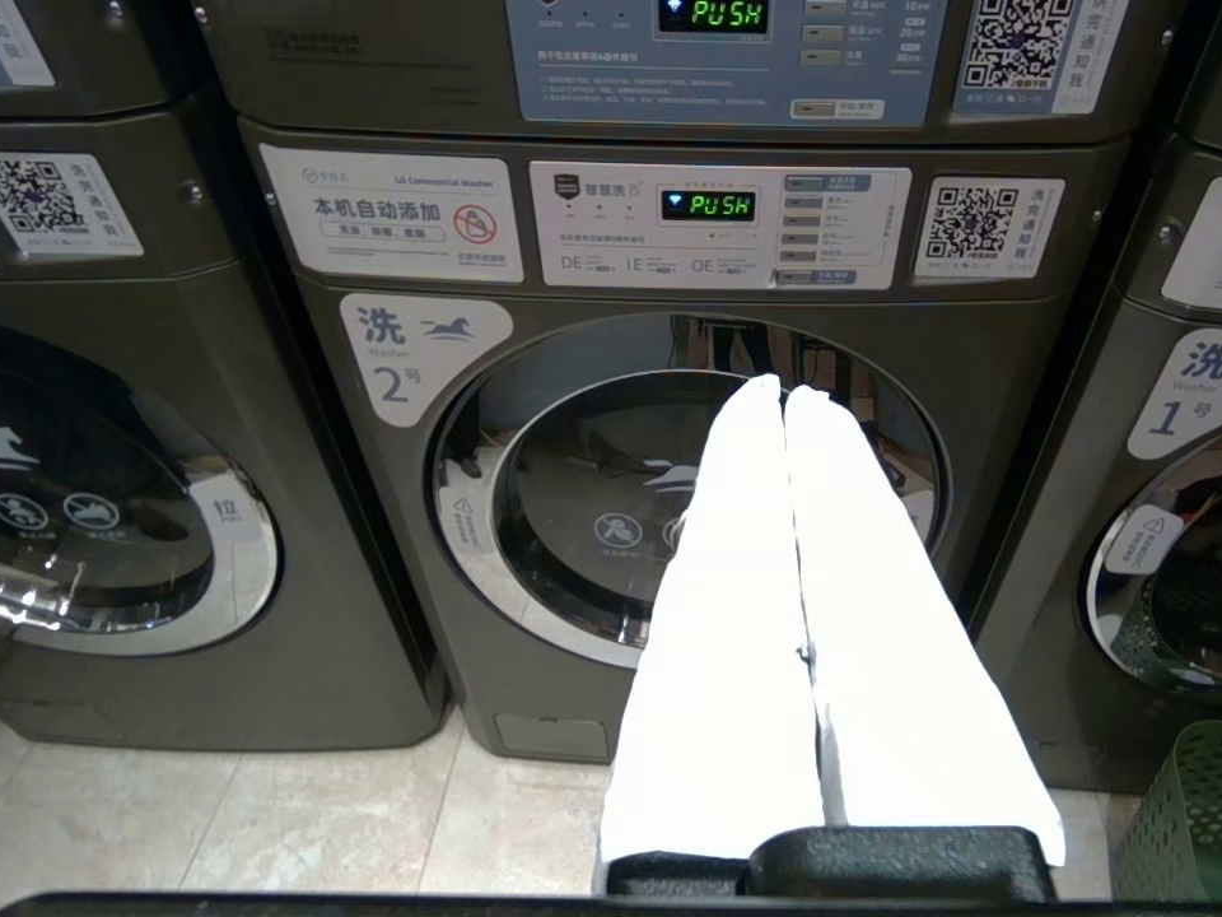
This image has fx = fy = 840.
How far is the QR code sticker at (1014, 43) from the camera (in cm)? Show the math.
True size ≈ 6.3 cm
Endpoints: (972, 41), (1063, 46)
Size in the image = √((1063 − 972)² + (46 − 41)²) = 91 px
Distance = focal length × true size ÷ size in the image = 840 × 6.3 ÷ 91 = 58.2 cm
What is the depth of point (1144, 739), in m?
1.12
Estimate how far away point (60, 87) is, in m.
0.59
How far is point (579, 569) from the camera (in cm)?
97.9
